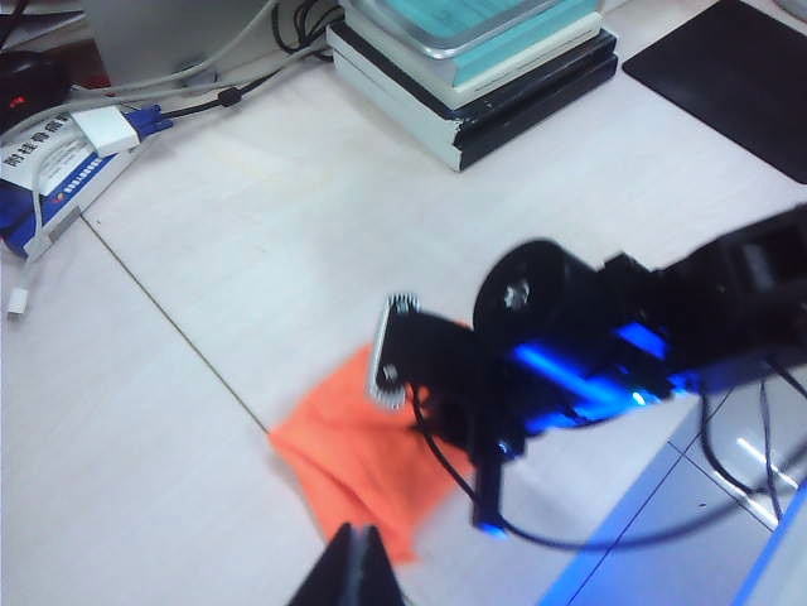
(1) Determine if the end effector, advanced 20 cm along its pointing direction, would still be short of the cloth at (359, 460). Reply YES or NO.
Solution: YES
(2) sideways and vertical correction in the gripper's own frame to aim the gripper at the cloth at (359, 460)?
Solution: left by 3.4 cm and down by 23.0 cm
